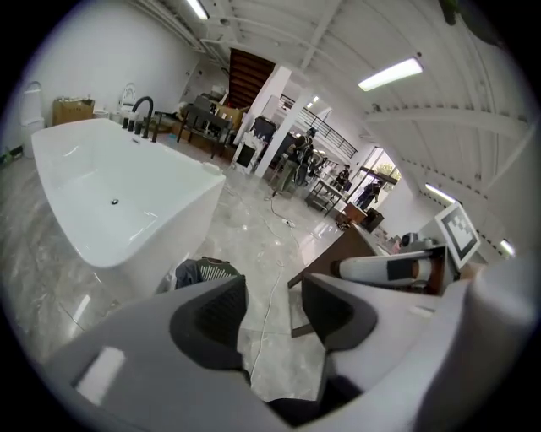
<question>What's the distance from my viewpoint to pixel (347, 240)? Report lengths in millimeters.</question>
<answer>The depth is 705 mm.</answer>
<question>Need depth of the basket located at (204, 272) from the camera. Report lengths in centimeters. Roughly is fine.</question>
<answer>Roughly 57 cm.</answer>
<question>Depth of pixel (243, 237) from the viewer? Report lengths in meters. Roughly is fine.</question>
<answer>Depth: 1.21 m.</answer>
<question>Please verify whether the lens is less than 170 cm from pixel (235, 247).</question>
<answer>Yes</answer>
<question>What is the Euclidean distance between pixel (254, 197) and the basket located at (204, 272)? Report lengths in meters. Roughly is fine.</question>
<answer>~1.52 m</answer>
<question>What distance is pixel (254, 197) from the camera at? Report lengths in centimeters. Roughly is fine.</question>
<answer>It's roughly 198 cm from the lens.</answer>
